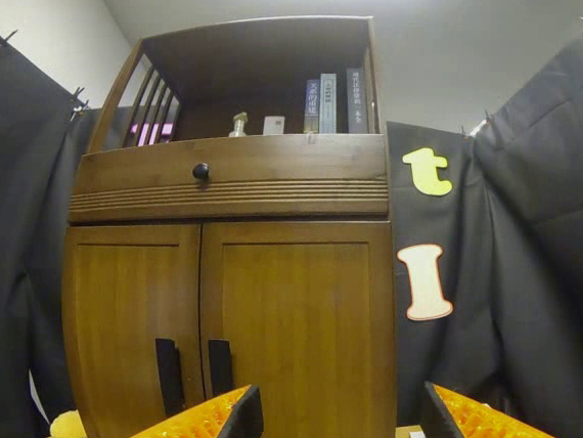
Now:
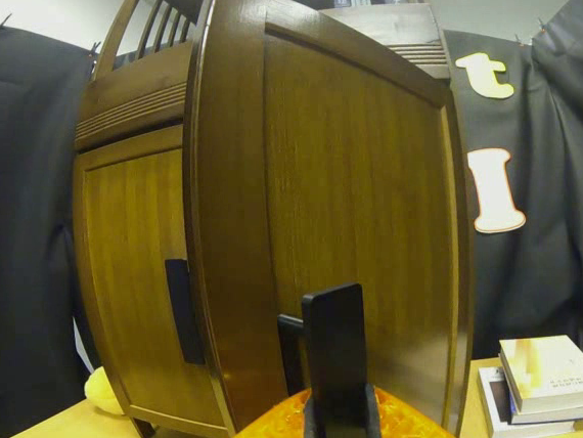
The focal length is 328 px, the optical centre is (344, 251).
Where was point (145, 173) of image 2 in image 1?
[136, 260]
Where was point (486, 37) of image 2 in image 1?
[434, 130]
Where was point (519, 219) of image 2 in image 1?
[447, 307]
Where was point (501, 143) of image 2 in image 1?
[435, 239]
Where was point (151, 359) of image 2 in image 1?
[129, 414]
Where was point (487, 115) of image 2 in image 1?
[425, 212]
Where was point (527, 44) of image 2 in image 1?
[471, 137]
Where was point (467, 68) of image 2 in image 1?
[413, 163]
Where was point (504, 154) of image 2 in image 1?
[437, 249]
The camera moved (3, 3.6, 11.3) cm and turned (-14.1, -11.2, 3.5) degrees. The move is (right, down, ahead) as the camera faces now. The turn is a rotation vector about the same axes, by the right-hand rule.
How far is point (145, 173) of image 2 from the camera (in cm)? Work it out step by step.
In image 1: (136, 260)
Lens distortion: too large to triangulate
Estimated depth ~ 35.7 cm
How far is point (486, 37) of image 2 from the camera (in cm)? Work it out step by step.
In image 1: (434, 130)
Lens distortion: too large to triangulate
Estimated depth ~ 105.1 cm
